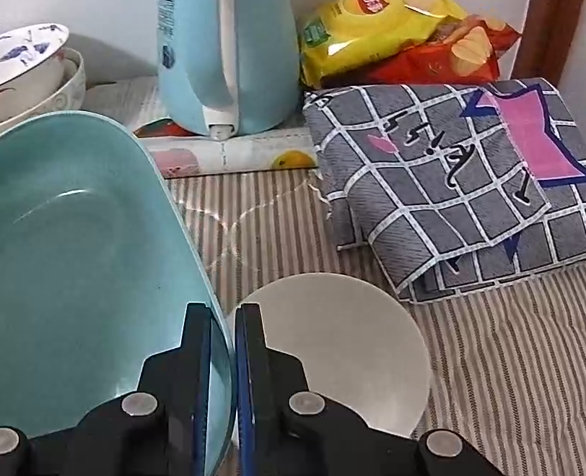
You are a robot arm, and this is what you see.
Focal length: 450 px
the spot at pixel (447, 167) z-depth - 347 millimetres
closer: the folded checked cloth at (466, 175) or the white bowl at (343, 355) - the white bowl
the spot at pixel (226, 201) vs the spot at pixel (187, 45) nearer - the spot at pixel (187, 45)
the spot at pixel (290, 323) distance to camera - 270 millimetres
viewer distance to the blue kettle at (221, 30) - 288 millimetres
